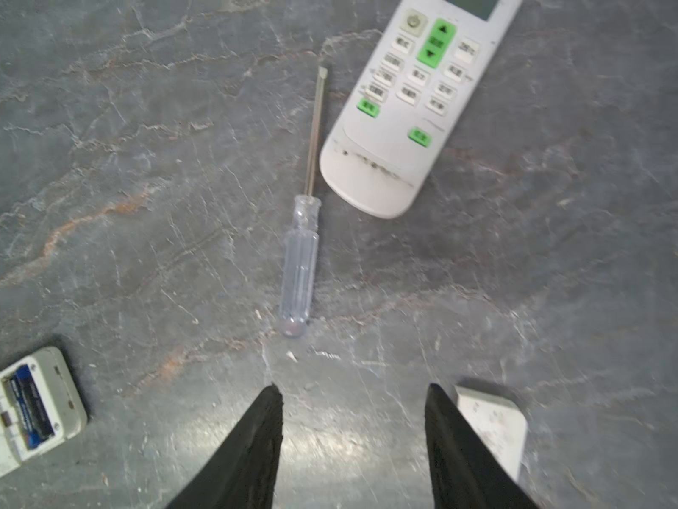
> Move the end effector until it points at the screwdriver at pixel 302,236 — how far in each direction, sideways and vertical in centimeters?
left 2.7 centimeters / up 1.8 centimeters
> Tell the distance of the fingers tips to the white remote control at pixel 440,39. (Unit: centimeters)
16.4 centimeters
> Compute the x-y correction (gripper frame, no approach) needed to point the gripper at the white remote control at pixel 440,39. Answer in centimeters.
right 4.8 centimeters / up 10.9 centimeters
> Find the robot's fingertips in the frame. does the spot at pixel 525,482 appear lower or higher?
lower
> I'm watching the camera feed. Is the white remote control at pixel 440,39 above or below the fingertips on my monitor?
above
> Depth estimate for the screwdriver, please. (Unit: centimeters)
16.3 centimeters
